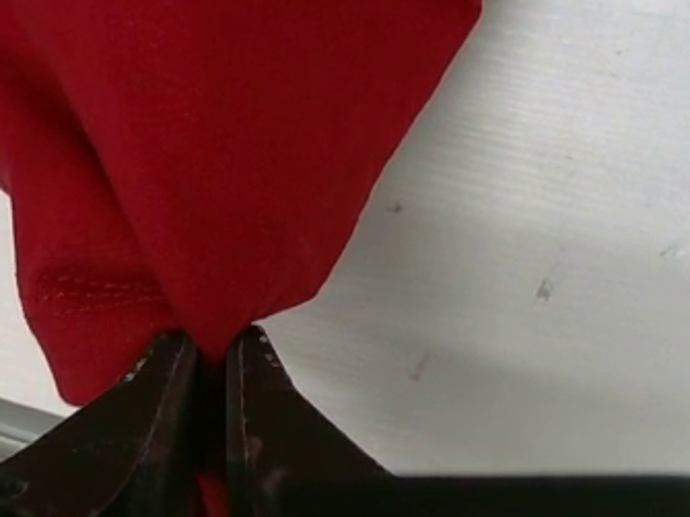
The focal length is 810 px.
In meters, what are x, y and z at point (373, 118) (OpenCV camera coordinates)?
(0.006, -0.033, 0.193)

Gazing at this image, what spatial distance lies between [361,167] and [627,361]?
0.332 feet

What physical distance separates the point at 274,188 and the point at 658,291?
0.12m

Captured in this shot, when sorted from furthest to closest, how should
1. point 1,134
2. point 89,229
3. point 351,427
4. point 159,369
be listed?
point 351,427, point 1,134, point 89,229, point 159,369

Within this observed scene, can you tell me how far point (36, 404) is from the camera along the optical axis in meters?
0.29

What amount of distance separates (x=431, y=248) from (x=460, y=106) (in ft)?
0.14

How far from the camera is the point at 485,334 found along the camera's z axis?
24.2 cm

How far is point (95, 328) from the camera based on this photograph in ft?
0.48

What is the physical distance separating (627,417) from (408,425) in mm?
63

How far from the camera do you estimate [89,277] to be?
148 millimetres

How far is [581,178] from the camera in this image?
22.1 centimetres

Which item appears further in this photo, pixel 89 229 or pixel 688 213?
pixel 688 213

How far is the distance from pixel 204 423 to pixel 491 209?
4.94 inches

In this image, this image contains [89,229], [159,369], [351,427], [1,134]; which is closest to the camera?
[159,369]

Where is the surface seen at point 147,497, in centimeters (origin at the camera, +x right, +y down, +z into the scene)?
(-1.8, 2.2, 7.1)

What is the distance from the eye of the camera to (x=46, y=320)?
0.493 feet

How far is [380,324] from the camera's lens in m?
0.25

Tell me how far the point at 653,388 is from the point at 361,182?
109mm

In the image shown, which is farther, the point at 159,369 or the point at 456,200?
the point at 456,200

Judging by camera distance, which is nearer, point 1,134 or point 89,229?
point 89,229

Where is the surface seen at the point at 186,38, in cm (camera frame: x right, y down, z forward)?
(-3.3, -4.6, 16.4)

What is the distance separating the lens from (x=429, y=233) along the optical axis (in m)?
0.23

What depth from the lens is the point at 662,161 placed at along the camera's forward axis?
0.709ft
